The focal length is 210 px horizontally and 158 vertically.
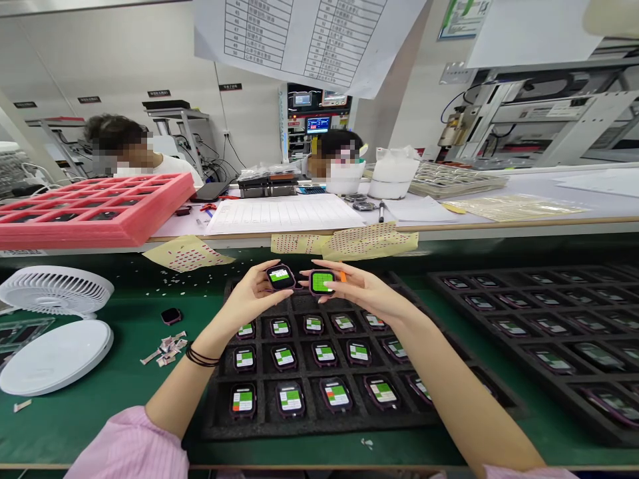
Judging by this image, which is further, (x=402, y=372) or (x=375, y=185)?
(x=375, y=185)

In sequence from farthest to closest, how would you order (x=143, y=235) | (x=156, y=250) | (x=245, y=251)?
(x=245, y=251) > (x=156, y=250) > (x=143, y=235)

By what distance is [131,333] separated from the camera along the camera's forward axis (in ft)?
1.204

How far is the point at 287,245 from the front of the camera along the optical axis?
423mm

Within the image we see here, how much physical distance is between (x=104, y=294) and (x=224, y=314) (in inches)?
13.06

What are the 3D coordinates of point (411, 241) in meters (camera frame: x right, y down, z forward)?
(0.172, 0.005, 0.473)

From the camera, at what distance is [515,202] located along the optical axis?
59.8 cm

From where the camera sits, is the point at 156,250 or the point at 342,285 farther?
the point at 156,250

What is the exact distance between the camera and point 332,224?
42.4 cm

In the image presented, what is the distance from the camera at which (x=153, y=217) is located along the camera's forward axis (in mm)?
351

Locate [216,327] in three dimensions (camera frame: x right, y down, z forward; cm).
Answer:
(-12.4, 14.4, 23.6)

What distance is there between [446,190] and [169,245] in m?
0.654

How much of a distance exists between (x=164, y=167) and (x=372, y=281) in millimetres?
1232

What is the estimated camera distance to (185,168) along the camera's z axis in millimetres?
1027

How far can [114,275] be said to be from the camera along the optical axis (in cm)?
53.2

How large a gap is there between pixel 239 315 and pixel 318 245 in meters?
0.237

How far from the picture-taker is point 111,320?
0.383 m

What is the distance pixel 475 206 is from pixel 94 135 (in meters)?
1.309

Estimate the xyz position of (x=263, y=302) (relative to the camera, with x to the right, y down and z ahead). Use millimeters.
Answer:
(-74, 111, 273)

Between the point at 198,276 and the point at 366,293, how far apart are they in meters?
0.508

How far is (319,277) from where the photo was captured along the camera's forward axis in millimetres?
321

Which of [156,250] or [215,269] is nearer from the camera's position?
[156,250]

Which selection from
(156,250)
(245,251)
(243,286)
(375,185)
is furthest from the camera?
(245,251)
